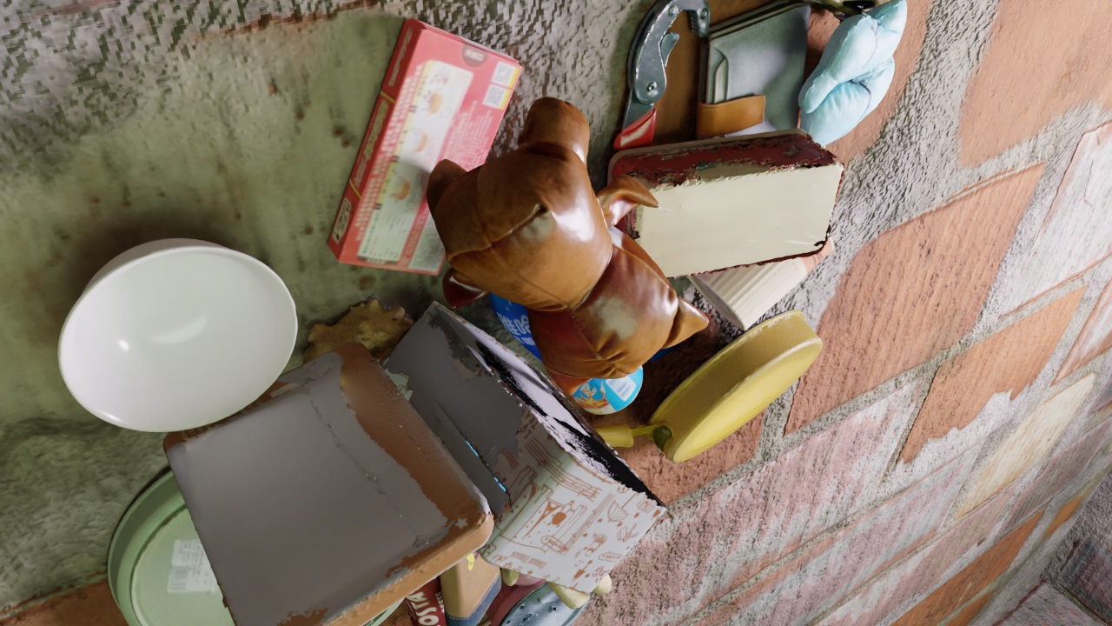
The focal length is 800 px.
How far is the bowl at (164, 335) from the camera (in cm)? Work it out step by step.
Edge pixels: (60, 336), (296, 336)
Physical size ≈ 13.2 cm
Size in the image = 296 − 60 = 236 px
Depth = focal length × physical size ÷ size in the image = 800 × 13.2 ÷ 236 = 44.7 cm
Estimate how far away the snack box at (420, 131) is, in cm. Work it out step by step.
Edge pixels: (465, 38), (376, 268)
Physical size ≈ 15.5 cm
Size in the image = √((465 − 376)² + (268 − 38)²) = 247 px
Depth = focal length × physical size ÷ size in the image = 800 × 15.5 ÷ 247 = 50.2 cm
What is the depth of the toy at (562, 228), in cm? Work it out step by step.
Edge pixels: (537, 99), (690, 338)
Physical size ≈ 18.1 cm
Size in the image = √((690 − 537)² + (338 − 99)²) = 284 px
Depth = focal length × physical size ÷ size in the image = 800 × 18.1 ÷ 284 = 51.0 cm
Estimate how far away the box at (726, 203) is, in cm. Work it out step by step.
Edge pixels: (626, 217), (841, 185)
Physical size ≈ 16.2 cm
Size in the image = √((841 − 626)² + (217 − 185)²) = 217 px
Depth = focal length × physical size ÷ size in the image = 800 × 16.2 ÷ 217 = 59.7 cm
